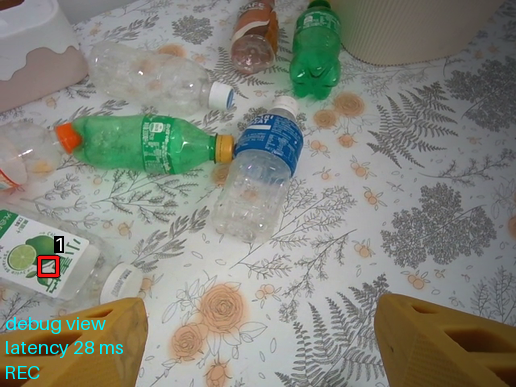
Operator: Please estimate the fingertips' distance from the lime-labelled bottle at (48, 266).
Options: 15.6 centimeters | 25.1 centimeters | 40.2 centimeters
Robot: 25.1 centimeters
